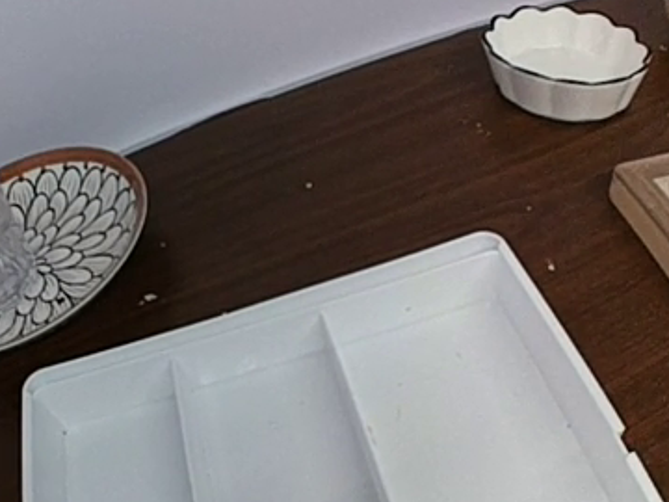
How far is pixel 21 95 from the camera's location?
1.528 feet

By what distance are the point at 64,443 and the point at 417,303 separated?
210mm

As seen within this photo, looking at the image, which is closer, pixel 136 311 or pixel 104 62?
pixel 136 311

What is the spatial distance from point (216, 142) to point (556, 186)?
270 mm

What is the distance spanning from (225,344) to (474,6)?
0.478 metres

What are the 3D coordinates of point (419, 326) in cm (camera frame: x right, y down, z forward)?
(4.7, 4.1, 34.1)

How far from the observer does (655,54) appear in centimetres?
53.3

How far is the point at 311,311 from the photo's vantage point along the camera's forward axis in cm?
32.0

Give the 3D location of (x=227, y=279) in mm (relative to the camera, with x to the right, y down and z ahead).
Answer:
(-68, 18, 391)

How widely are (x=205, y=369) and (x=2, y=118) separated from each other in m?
0.311

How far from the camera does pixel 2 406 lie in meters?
0.339

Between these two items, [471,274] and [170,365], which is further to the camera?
[471,274]

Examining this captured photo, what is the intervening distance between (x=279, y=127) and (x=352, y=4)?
151mm

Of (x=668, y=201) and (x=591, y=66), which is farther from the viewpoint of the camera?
(x=591, y=66)

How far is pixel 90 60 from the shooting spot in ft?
1.570

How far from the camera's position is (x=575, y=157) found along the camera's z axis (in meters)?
0.437

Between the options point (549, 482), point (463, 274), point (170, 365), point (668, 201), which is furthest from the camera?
point (668, 201)

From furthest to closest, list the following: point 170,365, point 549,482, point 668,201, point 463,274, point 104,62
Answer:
point 104,62
point 668,201
point 463,274
point 170,365
point 549,482

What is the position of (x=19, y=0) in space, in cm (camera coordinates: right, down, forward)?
(-24.2, -20.0, 42.1)

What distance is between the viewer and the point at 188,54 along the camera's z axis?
0.517m

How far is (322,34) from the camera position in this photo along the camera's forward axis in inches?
22.13

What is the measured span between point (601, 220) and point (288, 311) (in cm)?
21.8

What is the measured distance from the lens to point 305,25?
0.550 m
